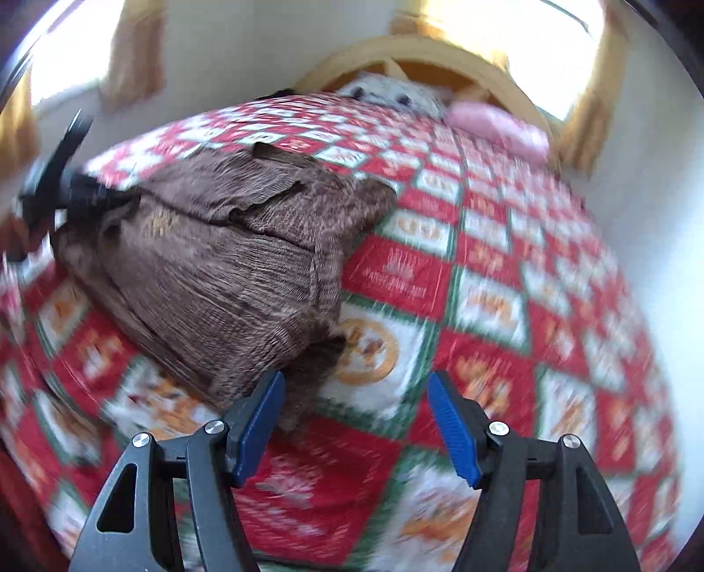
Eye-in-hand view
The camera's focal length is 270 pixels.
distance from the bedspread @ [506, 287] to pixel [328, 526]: 27.4 centimetres
